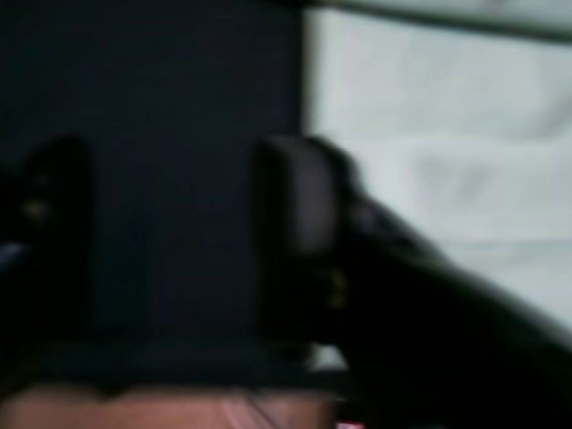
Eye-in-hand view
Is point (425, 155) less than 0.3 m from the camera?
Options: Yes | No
Yes
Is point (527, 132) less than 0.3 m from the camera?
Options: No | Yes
Yes
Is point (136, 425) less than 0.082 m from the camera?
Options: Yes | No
No
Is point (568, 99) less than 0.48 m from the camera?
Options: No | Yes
Yes
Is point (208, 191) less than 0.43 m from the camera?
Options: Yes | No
Yes
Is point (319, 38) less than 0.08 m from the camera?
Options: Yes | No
No
